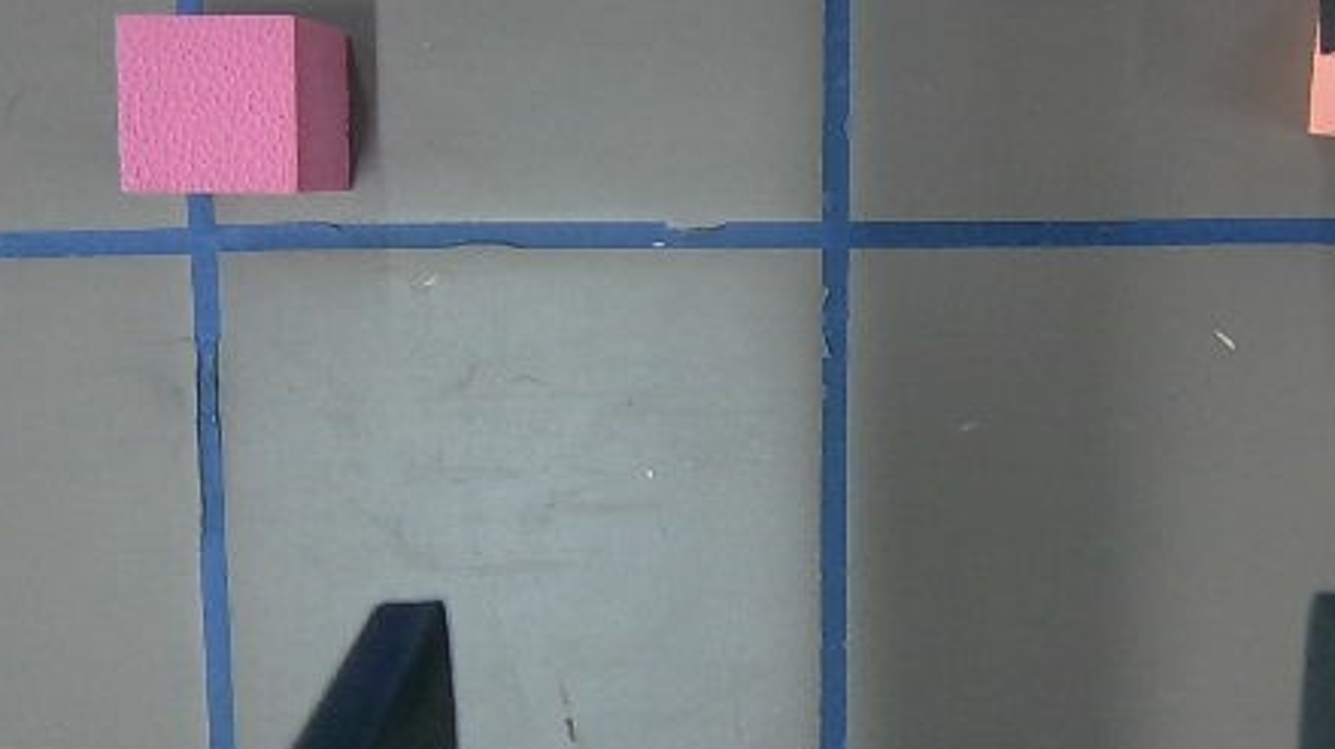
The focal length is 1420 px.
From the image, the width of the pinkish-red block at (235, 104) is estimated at 76 millimeters.
